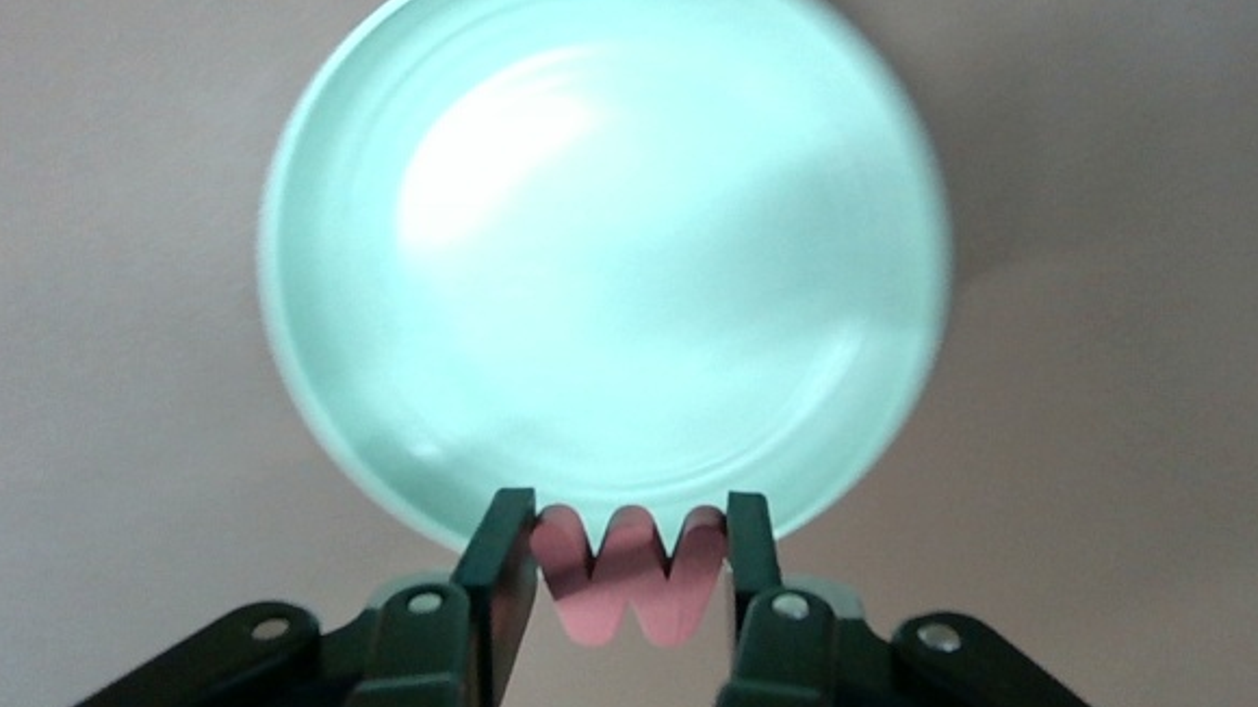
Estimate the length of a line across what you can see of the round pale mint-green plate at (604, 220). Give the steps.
Physical size ≈ 19.9 cm
Opposite edges: (261, 249), (946, 221)
Apparent size = √((946 − 261)² + (249 − 221)²) = 686 px
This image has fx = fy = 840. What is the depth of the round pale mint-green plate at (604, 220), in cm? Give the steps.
Depth = focal length × physical size ÷ apparent size = 840 × 19.9 ÷ 686 = 24.4 cm
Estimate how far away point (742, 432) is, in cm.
27.8
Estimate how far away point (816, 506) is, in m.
0.267
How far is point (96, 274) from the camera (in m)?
0.274
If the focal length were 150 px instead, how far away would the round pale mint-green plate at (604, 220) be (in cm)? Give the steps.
Depth = focal length × physical size ÷ apparent size = 150 × 19.9 ÷ 686 = 4.4 cm
